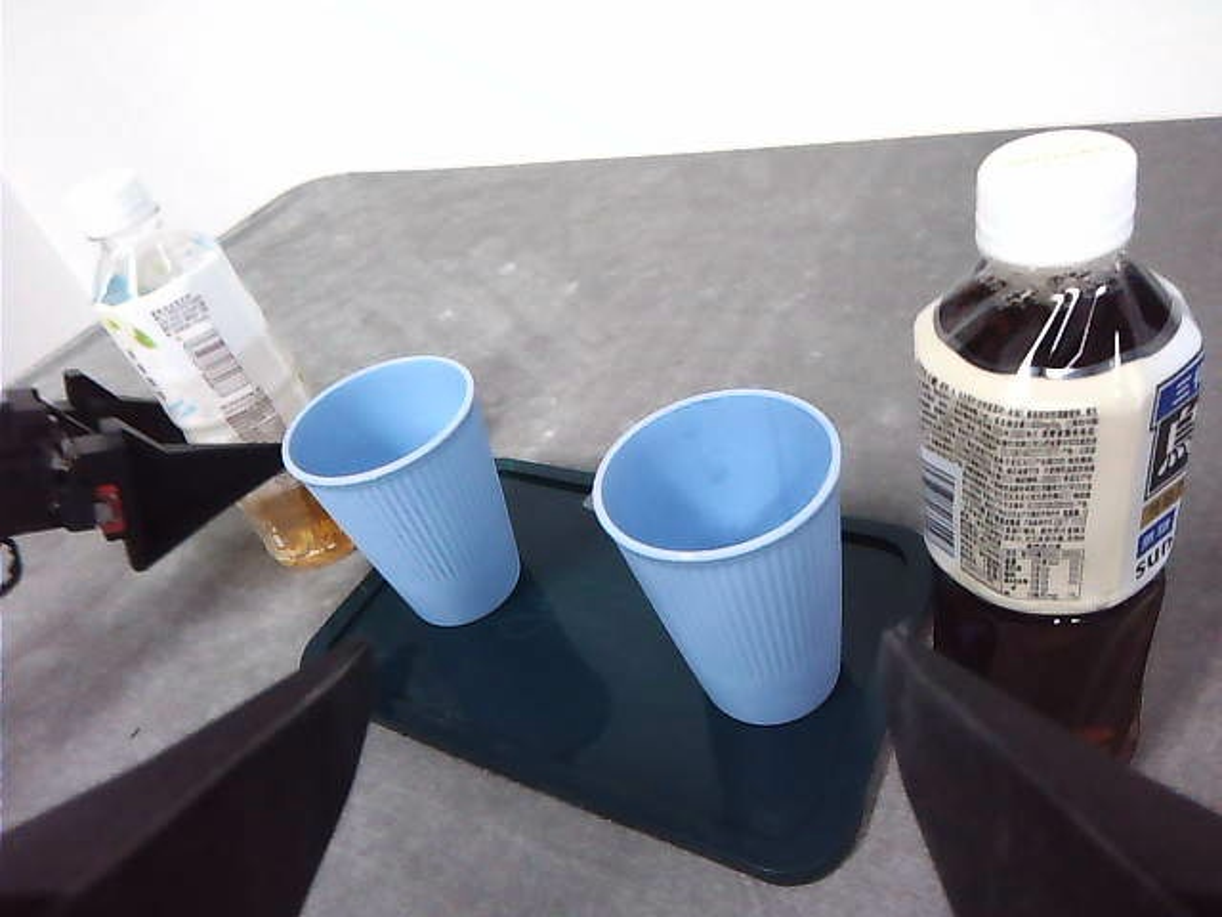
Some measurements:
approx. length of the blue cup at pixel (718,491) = 119mm
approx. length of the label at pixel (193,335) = 84mm
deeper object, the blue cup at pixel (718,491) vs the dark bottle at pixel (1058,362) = the blue cup
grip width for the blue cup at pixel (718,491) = 70mm
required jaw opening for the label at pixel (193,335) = 56mm
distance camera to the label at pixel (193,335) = 372mm
